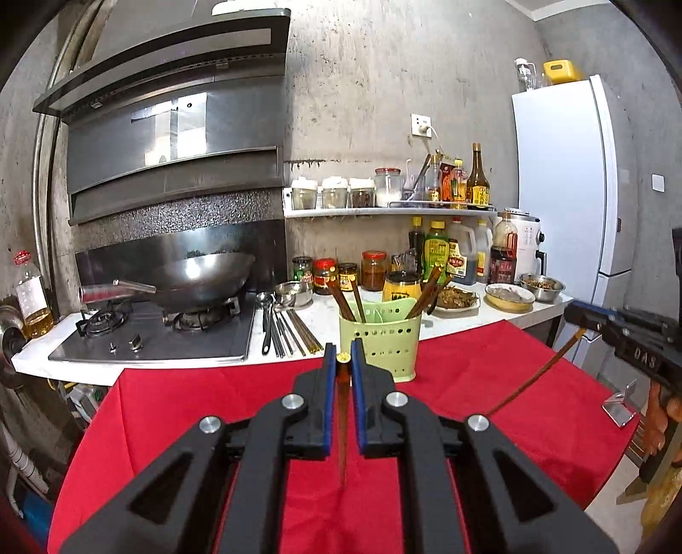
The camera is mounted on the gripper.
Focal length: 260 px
Camera distance of the spot at (266, 218)? (in centimetres) Answer in JSON.
Answer:
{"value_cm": 83.0}
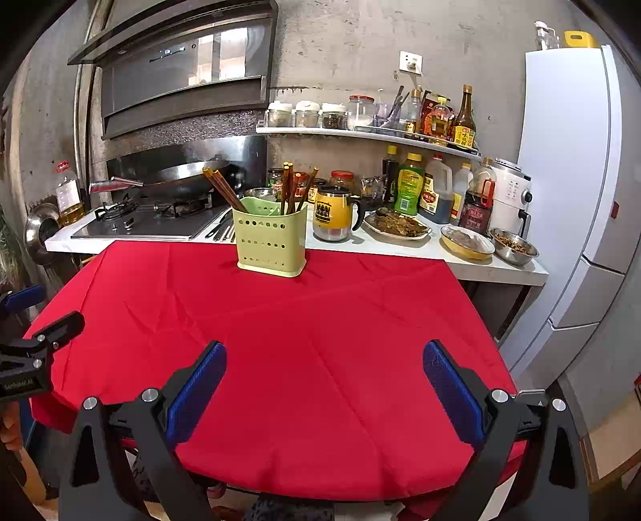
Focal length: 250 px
Camera distance of the spot at (272, 404)? (in centimetres) Answer in JSON.
Answer:
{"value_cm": 26.5}
